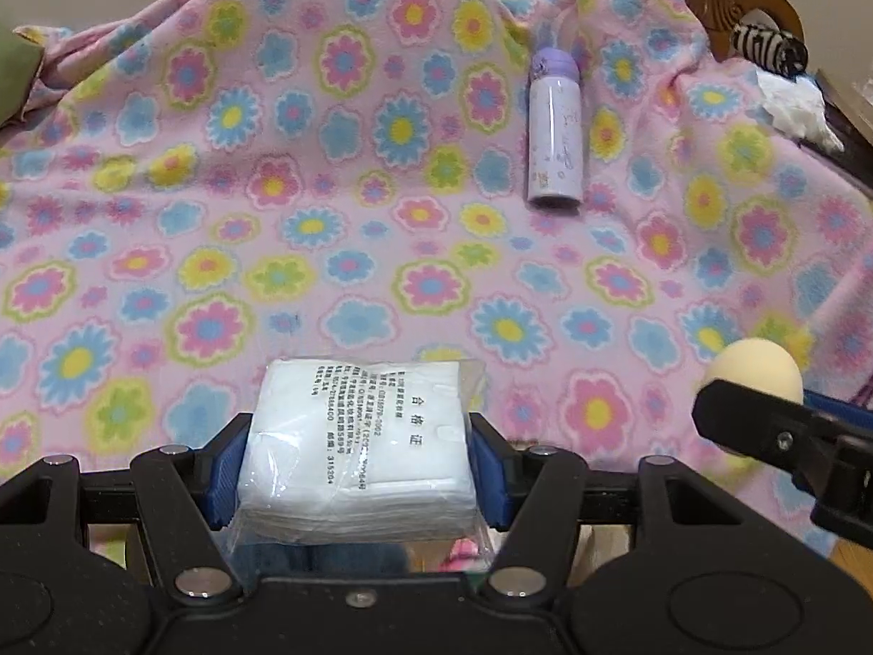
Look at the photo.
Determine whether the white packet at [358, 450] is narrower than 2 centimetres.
No.
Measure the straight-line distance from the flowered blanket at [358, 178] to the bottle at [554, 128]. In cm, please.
23 centimetres.
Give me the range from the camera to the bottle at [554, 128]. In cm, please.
54 centimetres.
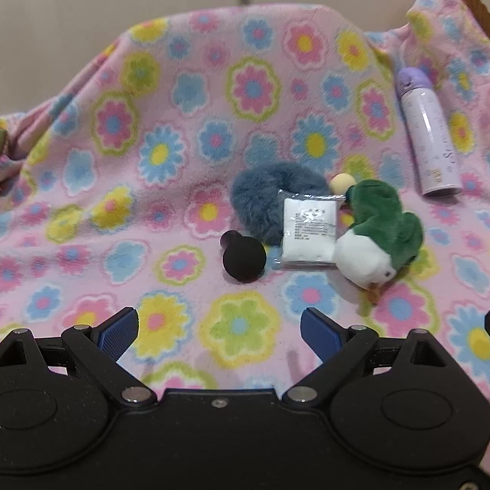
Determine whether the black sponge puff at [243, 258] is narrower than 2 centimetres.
No.
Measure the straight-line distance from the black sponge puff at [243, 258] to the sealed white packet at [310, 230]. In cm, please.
6 centimetres.
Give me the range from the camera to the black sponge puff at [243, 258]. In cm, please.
24 centimetres.
